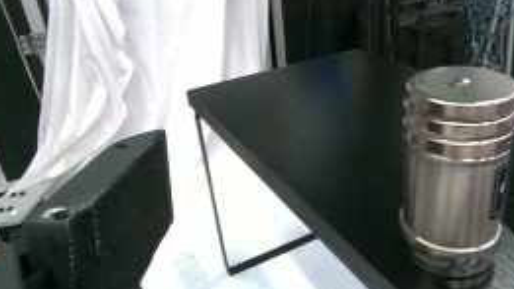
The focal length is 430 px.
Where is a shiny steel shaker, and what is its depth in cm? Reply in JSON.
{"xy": [463, 99], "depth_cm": 14.8}
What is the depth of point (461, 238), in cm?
16.8
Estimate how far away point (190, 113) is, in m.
1.921
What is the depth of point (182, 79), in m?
1.884
